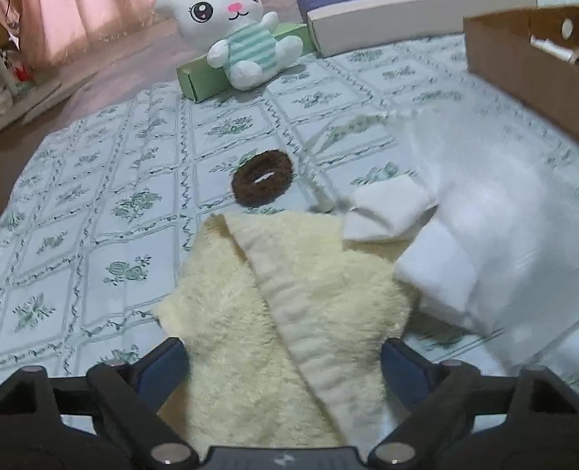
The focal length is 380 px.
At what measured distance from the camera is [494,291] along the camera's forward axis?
146mm

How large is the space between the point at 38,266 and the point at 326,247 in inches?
10.99

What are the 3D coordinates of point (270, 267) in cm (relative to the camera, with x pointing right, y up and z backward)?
(-0.8, -1.4, -16.6)

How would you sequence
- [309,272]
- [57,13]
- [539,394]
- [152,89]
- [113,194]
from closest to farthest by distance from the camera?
[539,394]
[309,272]
[113,194]
[152,89]
[57,13]

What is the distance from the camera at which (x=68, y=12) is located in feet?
4.935

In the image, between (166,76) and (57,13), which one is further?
(57,13)

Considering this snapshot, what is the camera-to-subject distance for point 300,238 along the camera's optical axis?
0.572ft

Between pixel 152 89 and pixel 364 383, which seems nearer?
pixel 364 383

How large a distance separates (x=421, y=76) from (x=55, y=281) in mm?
411

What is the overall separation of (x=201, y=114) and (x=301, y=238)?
0.325 metres

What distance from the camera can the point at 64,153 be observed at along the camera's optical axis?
48.3 centimetres

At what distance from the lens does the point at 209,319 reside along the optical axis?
0.157 metres

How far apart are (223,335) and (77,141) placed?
0.508 m

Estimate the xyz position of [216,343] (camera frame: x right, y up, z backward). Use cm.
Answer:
(-2.9, -4.4, -14.8)

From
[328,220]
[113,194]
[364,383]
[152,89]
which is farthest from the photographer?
[152,89]

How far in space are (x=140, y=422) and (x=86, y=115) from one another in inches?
26.98

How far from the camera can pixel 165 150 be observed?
1.281 ft

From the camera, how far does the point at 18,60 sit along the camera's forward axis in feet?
4.860

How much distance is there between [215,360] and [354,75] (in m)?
0.374

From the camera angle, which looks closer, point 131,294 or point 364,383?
point 364,383

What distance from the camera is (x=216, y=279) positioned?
0.179 meters

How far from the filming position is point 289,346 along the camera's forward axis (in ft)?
0.467

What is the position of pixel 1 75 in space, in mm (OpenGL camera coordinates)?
(-1158, 666, -1124)
